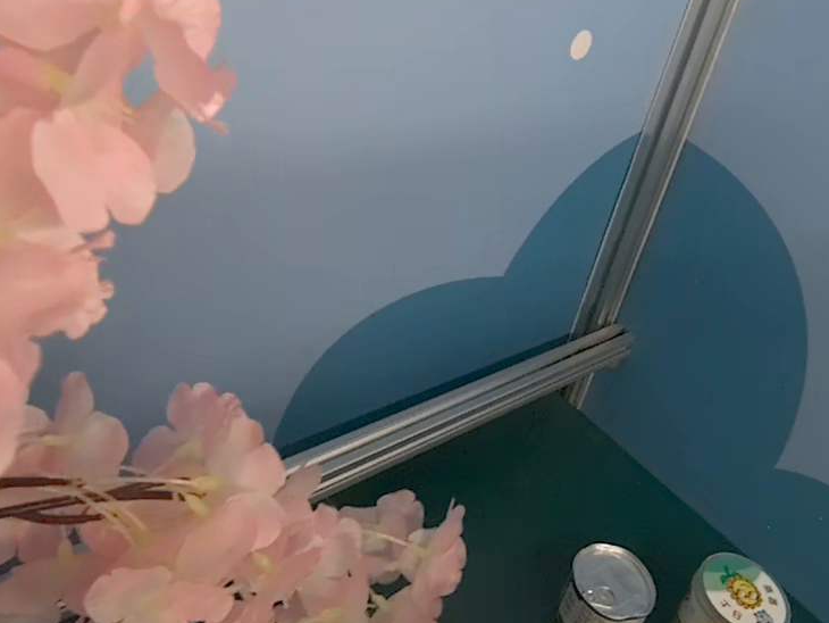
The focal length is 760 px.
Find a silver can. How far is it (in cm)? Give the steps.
Position in the image: (604, 607)
Endpoints: (563, 590), (645, 618)
Span in the image = √((645 − 563)² + (618 − 590)²) = 87 px
True span ≈ 7.0 cm
Depth = focal length × true span ÷ span in the image = 760 × 7.0 ÷ 87 = 61.1 cm
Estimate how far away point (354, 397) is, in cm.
67.3
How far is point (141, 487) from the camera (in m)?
0.229
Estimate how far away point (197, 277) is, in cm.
49.3
